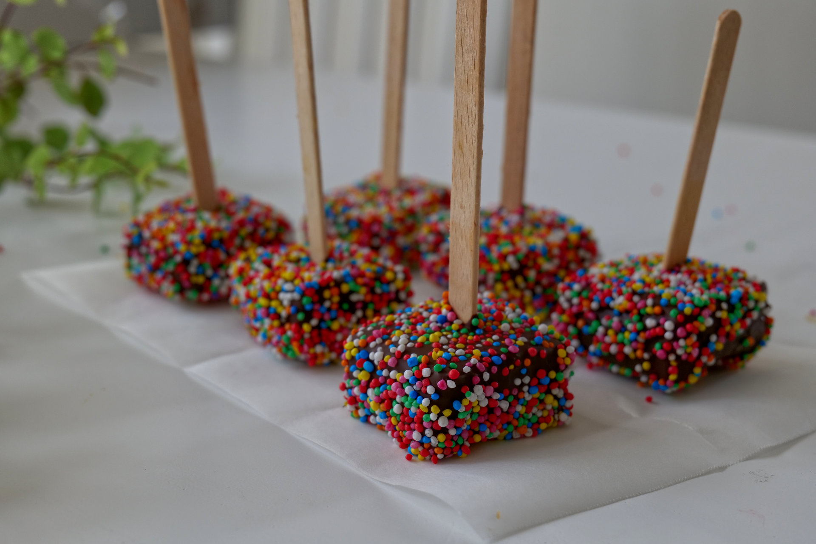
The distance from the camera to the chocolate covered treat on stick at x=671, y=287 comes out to 0.350 m.
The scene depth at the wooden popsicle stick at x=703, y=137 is 0.352 m.
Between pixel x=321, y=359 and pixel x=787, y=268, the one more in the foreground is pixel x=321, y=359.
